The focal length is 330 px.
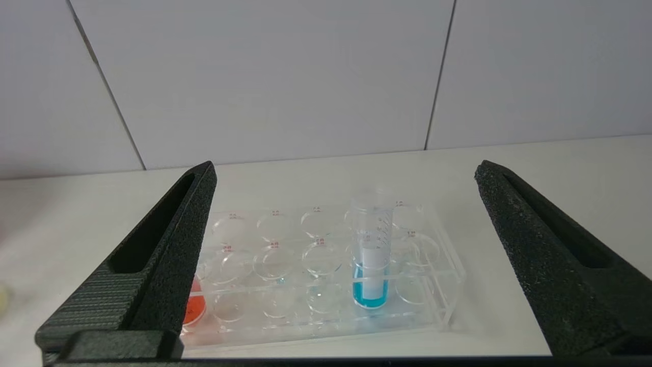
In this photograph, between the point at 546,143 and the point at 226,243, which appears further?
the point at 546,143

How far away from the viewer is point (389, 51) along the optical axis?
39.1 cm

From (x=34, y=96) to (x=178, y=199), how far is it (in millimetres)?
426

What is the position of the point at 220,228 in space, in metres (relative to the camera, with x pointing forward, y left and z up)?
(0.381, 0.118, -0.055)

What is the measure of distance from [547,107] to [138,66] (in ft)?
1.768

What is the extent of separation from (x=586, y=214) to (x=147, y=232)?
1.553 feet

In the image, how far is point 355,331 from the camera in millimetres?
289

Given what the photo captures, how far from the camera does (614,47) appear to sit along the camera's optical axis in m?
0.416

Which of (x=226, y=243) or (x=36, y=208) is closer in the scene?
(x=226, y=243)

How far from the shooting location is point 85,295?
0.213ft

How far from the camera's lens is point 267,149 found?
0.463 metres

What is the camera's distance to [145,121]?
417mm

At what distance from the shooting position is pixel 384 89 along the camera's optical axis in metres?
0.423

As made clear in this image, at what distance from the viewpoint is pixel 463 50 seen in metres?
0.399

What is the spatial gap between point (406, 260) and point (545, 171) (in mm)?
266

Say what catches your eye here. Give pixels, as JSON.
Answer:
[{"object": "clear rack", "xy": [433, 285]}]

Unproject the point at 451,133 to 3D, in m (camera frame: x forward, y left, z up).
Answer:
(0.478, -0.188, 0.069)

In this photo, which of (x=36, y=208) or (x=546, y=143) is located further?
(x=546, y=143)
